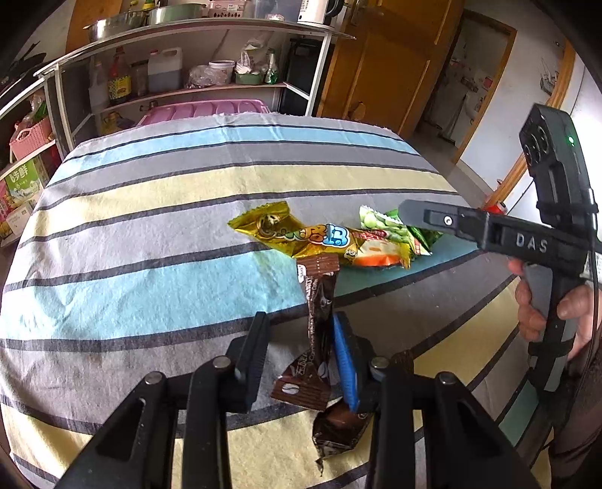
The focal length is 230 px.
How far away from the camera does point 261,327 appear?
10.8 cm

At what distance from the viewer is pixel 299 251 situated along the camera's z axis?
14.2cm

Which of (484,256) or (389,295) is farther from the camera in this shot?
(484,256)

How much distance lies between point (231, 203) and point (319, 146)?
153mm

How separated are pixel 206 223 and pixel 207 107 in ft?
2.920

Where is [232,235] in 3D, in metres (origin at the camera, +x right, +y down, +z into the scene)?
(-0.045, -0.016, 0.156)

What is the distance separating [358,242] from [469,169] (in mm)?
2639

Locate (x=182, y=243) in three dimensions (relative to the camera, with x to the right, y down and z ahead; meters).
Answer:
(-0.078, -0.010, 0.144)

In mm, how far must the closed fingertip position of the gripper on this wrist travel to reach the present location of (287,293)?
17

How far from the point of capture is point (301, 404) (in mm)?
94

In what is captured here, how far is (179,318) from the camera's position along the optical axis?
4.51 inches

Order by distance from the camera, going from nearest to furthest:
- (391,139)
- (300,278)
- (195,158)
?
(300,278) → (195,158) → (391,139)

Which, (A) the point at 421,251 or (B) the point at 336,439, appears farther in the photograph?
(A) the point at 421,251

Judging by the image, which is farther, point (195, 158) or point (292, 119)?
point (292, 119)

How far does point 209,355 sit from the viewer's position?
10.7 cm

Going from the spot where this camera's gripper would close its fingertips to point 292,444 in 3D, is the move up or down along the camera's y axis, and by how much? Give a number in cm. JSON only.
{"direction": "down", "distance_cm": 5.7}

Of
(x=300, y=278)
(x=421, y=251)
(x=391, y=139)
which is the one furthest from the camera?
(x=391, y=139)

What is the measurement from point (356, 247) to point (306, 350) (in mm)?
69

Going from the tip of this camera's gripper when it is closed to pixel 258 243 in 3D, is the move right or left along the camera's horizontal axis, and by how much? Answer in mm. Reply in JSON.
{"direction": "left", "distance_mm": 26}

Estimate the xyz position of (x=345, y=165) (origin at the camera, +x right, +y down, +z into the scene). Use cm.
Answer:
(5.5, -10.8, 24.7)

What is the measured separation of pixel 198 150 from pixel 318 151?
0.138 m

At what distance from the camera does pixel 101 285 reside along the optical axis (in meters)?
0.110

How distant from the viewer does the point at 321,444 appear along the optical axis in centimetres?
7.6

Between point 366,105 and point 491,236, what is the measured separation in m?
1.266

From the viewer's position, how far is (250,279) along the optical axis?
13.9 centimetres

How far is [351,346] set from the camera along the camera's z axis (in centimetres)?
8.5

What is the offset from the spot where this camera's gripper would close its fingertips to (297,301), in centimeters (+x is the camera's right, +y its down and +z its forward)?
(0.0, -1.0, 0.6)
